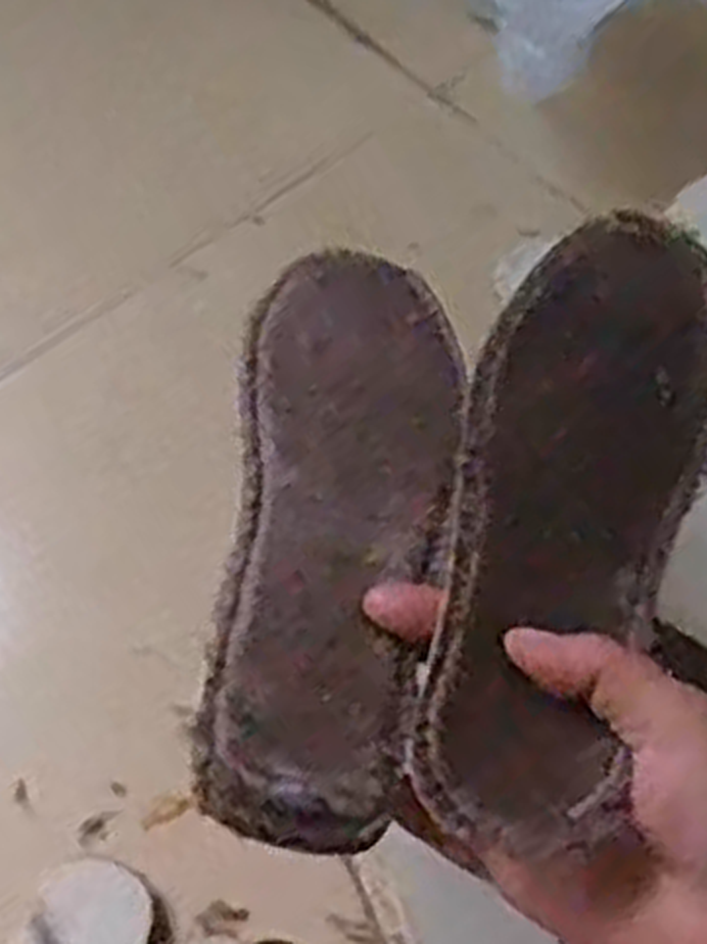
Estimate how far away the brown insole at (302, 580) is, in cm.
43.6
